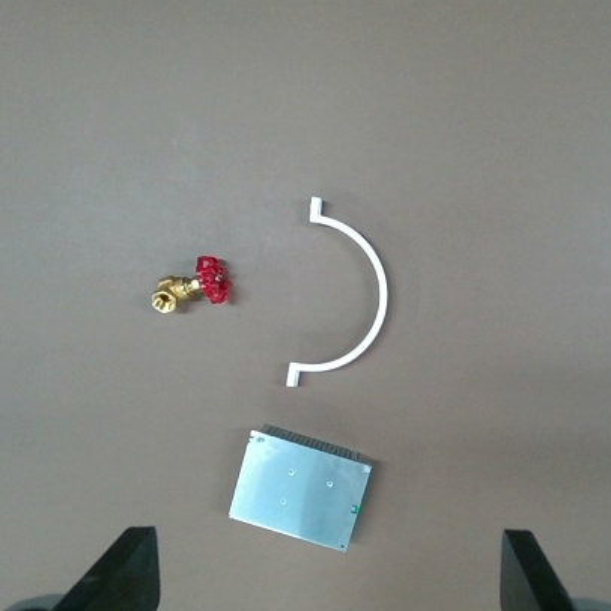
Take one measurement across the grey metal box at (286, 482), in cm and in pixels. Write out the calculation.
Actual size: about 12.8 cm
Edge pixels: (241, 469), (359, 504)
Apparent size = sqrt((359 - 241)^2 + (504 - 469)^2) = 123 px
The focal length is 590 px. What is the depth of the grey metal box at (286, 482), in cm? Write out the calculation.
Distance = focal length * actual size / apparent size = 590 * 12.8 / 123 = 61.4 cm
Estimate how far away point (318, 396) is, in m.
0.635
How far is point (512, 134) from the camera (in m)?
0.602
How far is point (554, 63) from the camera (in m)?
0.594
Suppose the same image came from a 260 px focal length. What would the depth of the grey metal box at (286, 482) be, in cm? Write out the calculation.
Distance = focal length * actual size / apparent size = 260 * 12.8 / 123 = 27.1 cm
